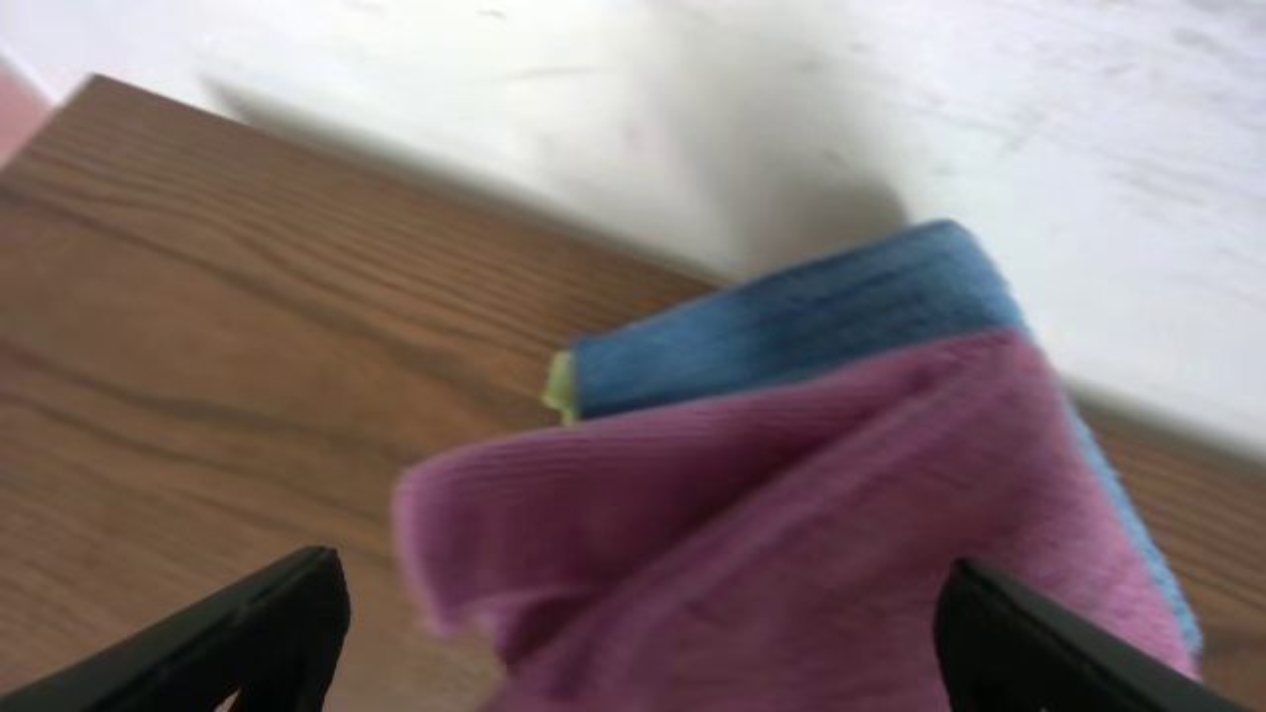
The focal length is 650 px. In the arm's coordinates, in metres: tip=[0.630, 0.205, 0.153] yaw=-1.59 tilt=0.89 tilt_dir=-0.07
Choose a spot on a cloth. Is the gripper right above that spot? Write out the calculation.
Cloth: pixel (693, 552)
Going straight down, the gripper lands at: (621, 604)
Offset right in the picture ≈ 0.015 m
Offset up in the picture ≈ 0.010 m
Picture right, in the arm's axes = (cos(yaw), sin(yaw)) = (cos(-1.59), sin(-1.59)) = (-0.019, -1.000)
Picture up, in the arm's axes = (-sin(yaw), cos(yaw)) = (1.000, -0.019)
Move = offset right · picture right + offset up · picture up = 0.015 · (-0.019, -1.000) + 0.010 · (1.000, -0.019) = (0.010, -0.015) m
New position = tip + move = (0.630, 0.205) + (0.010, -0.015) = (0.640, 0.190) m
Distance to move = √(0.010² + (-0.015)²) = 0.018 m
Lined up (within 0.02 m)? 0.018 < 0.02, so yes
